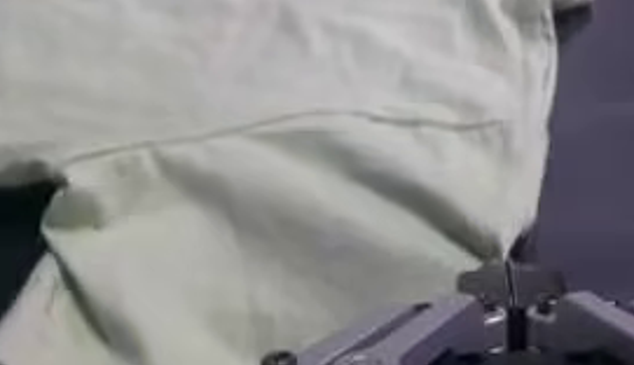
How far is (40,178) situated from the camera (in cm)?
32.1

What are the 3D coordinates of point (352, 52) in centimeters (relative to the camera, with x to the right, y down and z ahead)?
(1.7, -6.0, 35.5)

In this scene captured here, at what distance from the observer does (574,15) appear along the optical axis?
1.226 ft

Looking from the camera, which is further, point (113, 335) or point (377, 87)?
point (377, 87)

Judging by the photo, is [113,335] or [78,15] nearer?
[113,335]

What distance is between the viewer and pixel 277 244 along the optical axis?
290mm

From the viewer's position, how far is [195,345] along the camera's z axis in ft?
0.89

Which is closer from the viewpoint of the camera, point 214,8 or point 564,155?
point 564,155

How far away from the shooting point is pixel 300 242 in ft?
0.94

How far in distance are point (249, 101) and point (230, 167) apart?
0.04 meters

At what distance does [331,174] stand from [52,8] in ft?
0.60

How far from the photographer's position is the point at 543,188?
0.30 metres

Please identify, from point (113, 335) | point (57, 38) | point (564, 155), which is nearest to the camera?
point (113, 335)

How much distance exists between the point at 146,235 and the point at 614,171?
18.2 centimetres

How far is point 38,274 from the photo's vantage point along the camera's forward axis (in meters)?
0.29

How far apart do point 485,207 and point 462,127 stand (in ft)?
0.14

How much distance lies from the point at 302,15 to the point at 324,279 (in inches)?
6.09

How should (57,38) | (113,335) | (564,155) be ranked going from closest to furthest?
1. (113,335)
2. (564,155)
3. (57,38)

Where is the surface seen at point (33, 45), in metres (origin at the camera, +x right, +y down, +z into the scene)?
(-0.128, -0.064, 0.381)

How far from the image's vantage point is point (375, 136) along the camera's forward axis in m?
0.31

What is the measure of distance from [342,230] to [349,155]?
33 mm

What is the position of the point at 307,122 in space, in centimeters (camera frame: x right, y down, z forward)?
(-0.3, -2.4, 31.5)

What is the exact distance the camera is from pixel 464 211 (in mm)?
281
